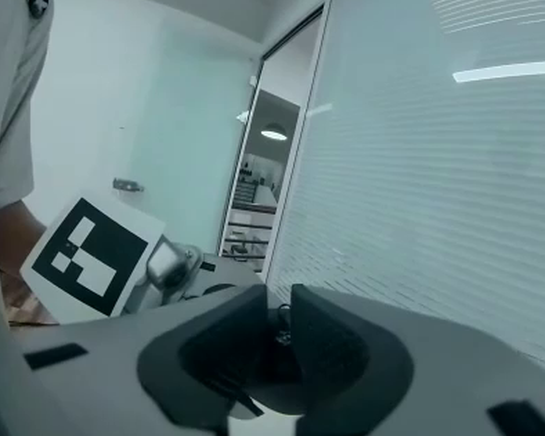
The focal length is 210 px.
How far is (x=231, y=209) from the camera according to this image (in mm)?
1904

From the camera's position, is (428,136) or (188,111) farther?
(188,111)

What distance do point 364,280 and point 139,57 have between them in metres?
2.067

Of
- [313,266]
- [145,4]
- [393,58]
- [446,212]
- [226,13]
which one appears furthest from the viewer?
[226,13]

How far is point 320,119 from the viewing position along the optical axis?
32.31 inches

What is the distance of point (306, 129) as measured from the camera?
35.35 inches

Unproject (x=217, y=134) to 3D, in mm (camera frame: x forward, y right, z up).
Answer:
(1636, -467, 691)

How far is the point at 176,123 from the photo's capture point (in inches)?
58.28

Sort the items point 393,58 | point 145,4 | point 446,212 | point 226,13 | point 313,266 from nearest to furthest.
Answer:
point 446,212 → point 393,58 → point 313,266 → point 145,4 → point 226,13

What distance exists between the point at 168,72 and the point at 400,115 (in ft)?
5.626

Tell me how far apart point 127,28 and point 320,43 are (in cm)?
160.8

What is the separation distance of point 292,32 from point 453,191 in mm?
1506

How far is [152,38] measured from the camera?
118.6 cm

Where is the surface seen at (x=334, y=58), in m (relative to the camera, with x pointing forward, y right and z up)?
(0.755, 0.283, 0.711)

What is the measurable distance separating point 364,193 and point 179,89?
161.9cm

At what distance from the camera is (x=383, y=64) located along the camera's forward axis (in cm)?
54.3

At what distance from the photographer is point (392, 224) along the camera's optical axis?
538mm

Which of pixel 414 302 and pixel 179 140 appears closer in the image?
pixel 414 302

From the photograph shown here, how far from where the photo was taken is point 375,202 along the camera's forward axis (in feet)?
1.928

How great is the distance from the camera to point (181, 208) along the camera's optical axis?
168.5 cm

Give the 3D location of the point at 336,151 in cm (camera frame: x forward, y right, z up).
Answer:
(73.2, 24.2, 24.4)

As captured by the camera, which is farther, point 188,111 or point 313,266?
point 188,111

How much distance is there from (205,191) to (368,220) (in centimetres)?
143.4
